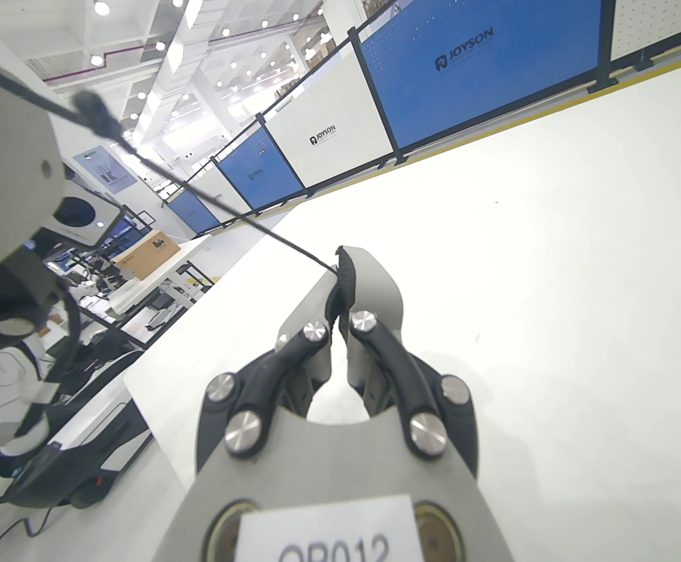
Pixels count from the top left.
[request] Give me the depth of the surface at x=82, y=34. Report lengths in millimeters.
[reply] 4252
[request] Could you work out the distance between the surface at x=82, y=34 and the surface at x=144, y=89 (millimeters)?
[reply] 1094
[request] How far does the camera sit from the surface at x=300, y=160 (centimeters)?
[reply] 293.7
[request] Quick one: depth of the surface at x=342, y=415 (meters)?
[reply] 0.179
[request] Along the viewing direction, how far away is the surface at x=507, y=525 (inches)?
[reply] 4.1
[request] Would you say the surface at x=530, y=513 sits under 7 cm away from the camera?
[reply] No
